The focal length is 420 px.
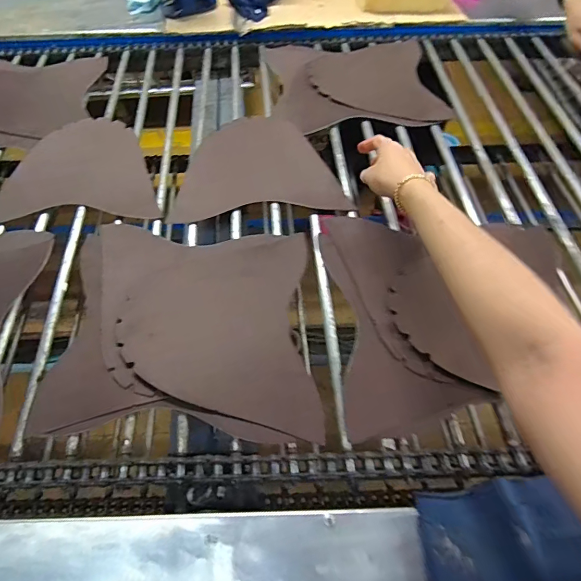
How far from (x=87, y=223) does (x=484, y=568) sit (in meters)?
0.59

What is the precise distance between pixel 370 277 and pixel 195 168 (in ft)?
1.04

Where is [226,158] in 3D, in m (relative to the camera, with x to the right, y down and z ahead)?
(-0.103, -0.207, 0.635)

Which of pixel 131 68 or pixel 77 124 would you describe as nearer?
pixel 77 124

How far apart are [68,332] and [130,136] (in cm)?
36.4

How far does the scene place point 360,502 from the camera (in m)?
0.69

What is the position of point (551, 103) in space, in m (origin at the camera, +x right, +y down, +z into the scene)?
(0.471, -0.346, 0.811)

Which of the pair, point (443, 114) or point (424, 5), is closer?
point (443, 114)

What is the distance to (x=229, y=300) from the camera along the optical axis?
52.9cm

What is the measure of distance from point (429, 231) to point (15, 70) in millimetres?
847

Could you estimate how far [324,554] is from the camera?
38.4 cm

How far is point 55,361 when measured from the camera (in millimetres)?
467

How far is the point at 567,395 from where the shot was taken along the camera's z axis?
26.9cm

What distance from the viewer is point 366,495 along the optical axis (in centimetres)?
70.2

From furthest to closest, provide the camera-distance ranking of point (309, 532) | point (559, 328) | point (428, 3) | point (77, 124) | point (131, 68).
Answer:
point (428, 3), point (131, 68), point (77, 124), point (309, 532), point (559, 328)

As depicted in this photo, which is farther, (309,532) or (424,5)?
(424,5)

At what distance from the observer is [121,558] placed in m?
0.36

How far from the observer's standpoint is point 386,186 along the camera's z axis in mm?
486

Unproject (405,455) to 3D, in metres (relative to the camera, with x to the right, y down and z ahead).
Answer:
(0.114, 0.167, 0.451)

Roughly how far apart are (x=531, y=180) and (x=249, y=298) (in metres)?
0.48

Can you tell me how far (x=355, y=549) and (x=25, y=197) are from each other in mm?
633

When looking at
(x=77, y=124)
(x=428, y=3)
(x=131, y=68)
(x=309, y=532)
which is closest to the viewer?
(x=309, y=532)

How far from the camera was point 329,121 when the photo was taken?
71.6 centimetres
